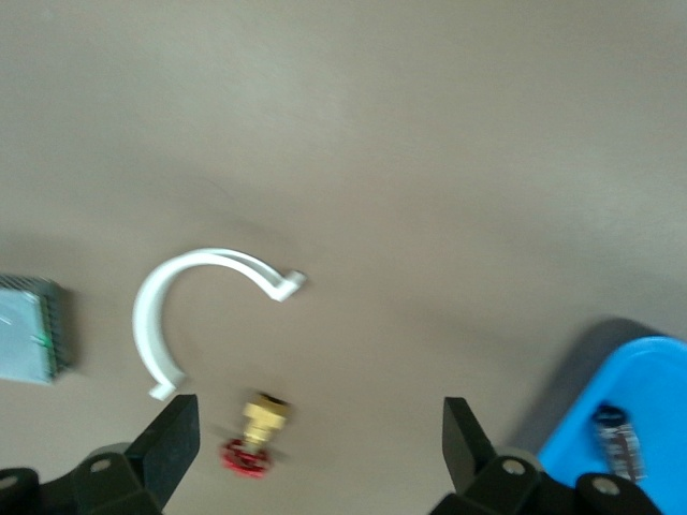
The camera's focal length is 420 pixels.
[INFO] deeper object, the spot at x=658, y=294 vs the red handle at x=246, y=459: red handle at x=246, y=459
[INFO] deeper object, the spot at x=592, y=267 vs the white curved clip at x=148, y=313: white curved clip at x=148, y=313
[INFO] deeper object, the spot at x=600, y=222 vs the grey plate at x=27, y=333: grey plate at x=27, y=333
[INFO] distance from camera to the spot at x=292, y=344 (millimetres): 407
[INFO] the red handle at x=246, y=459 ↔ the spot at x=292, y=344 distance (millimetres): 126
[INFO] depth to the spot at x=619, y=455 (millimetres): 356
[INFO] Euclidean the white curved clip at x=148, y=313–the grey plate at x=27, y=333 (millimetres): 118
